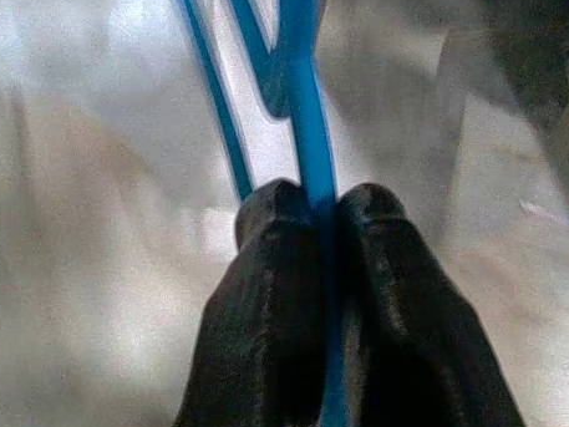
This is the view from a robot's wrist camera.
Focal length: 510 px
(1) Tell me which of the spot at pixel column 481, row 331 and the spot at pixel column 340, row 214 sits nearer to the lens.
Solution: The spot at pixel column 481, row 331.
(2) Tell me which of the spot at pixel column 524, row 77 and the spot at pixel column 243, row 263 sits nearer to the lens.
Solution: The spot at pixel column 243, row 263.
(3) Tell me which of the spot at pixel column 489, row 44 and the spot at pixel column 320, row 115 sits nearer to the lens.
Solution: The spot at pixel column 320, row 115.
(4) How far into the scene is the spot at pixel column 364, row 76, counting from the camera, in inches?
Solution: 37.2 inches.
